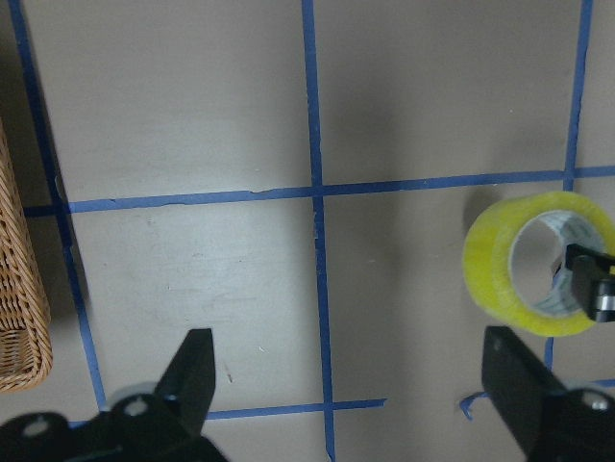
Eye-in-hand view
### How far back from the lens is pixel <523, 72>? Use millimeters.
391

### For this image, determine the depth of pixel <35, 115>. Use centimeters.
38.3

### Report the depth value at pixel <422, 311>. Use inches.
17.8

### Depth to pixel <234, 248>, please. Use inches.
16.8

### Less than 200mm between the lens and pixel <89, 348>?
No.

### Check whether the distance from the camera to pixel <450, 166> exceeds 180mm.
Yes.

